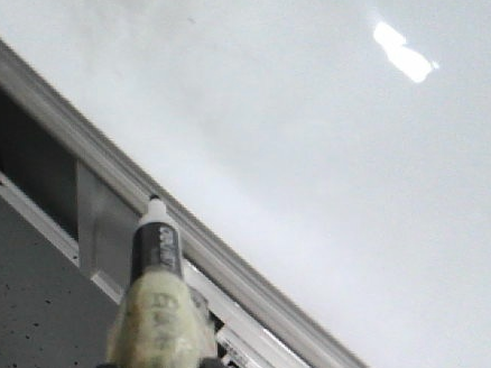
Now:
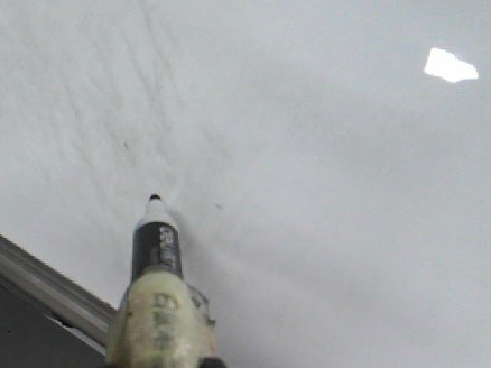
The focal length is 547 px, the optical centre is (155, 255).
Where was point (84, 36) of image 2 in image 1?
out of view
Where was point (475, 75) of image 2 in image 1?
out of view
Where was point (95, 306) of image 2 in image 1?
[53, 102]
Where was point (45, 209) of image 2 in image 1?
out of view
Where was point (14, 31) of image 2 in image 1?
out of view
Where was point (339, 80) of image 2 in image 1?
out of view
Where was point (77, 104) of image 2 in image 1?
out of view
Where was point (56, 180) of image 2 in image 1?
out of view
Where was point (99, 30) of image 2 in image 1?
out of view
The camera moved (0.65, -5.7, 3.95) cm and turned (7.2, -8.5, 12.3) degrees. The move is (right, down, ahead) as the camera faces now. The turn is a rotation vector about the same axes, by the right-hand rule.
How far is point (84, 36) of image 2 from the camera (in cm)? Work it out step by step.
Same point in image 1: out of view, so can't triangulate
Depth by eye ≈ 20.8 cm
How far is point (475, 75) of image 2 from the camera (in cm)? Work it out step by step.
Same point in image 1: out of view, so can't triangulate
Depth by eye ≈ 14.9 cm
